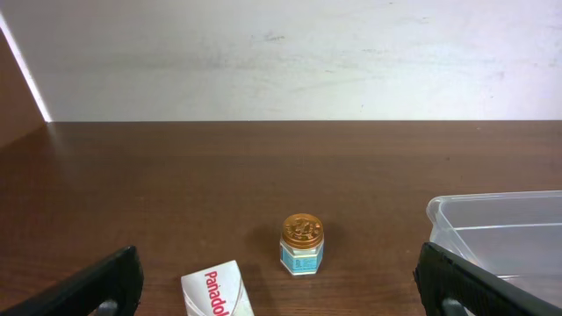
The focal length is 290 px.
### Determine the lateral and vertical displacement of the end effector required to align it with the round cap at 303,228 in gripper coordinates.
2.0cm right; 10.6cm down.

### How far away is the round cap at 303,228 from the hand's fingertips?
17.8cm.

